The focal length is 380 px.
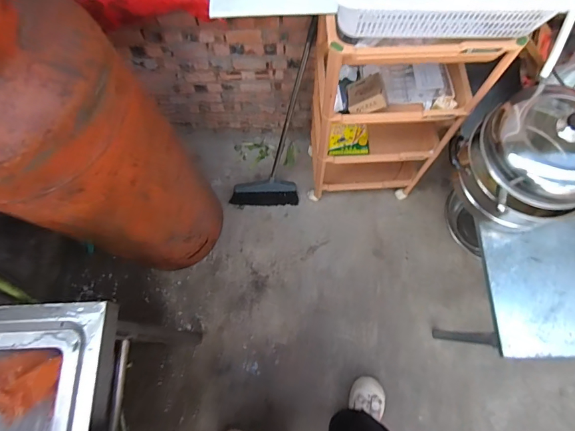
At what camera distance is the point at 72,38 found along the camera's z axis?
0.628 meters

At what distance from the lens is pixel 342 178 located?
1426 millimetres

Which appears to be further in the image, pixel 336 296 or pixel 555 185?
pixel 336 296

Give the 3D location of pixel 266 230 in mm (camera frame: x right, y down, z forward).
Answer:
(-83, 58, 1505)

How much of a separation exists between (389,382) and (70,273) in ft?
4.149

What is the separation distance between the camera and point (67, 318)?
720 mm

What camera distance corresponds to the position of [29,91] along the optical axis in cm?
58.6

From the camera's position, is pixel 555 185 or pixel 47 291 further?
pixel 47 291

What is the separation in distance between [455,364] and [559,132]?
33.32 inches

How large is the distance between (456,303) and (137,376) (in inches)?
45.96

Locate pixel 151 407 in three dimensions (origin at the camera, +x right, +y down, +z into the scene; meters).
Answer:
(-0.469, 0.664, 1.353)

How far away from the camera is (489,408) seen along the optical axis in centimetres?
120.8

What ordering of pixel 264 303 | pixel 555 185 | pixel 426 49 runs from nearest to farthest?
1. pixel 426 49
2. pixel 555 185
3. pixel 264 303

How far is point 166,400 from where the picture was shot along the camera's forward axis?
1355 millimetres

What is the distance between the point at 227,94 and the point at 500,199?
976 millimetres

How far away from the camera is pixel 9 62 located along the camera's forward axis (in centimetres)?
56.9

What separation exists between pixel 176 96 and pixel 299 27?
21.74 inches

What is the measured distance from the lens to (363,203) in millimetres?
1477

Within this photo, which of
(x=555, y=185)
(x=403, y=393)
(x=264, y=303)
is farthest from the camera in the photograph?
(x=264, y=303)

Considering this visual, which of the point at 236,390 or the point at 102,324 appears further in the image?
the point at 236,390

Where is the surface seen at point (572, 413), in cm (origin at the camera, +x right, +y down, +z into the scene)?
(91.7, 63.4, 120.7)

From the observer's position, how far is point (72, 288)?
1.527 m

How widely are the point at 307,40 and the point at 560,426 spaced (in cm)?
143.0
